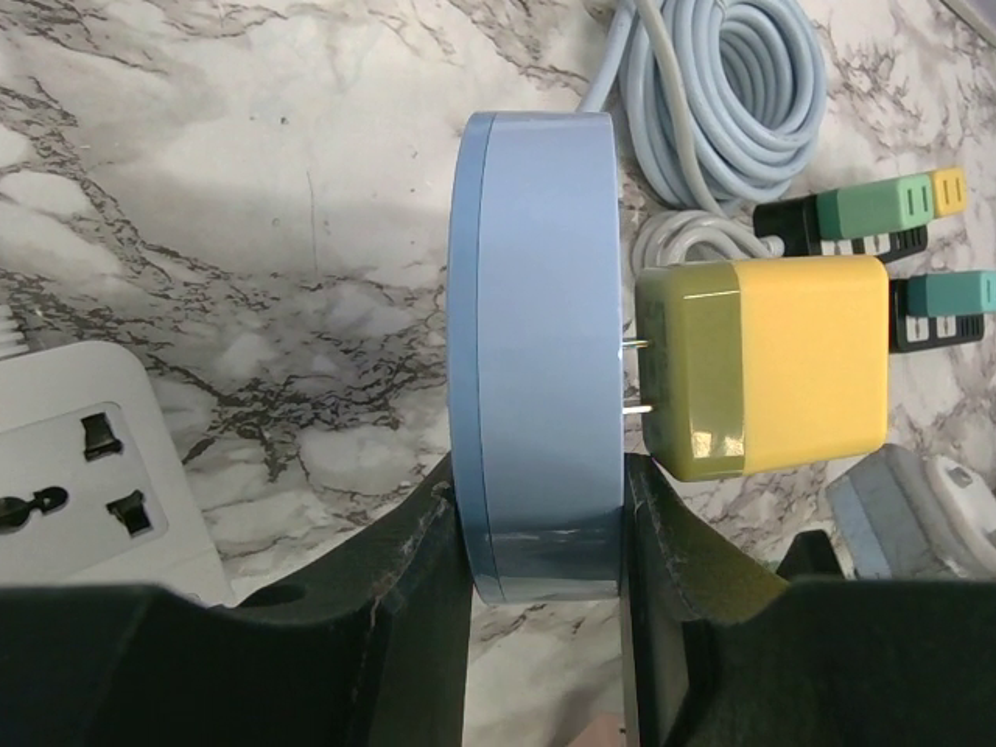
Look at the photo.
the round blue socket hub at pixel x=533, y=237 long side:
8.7 centimetres.
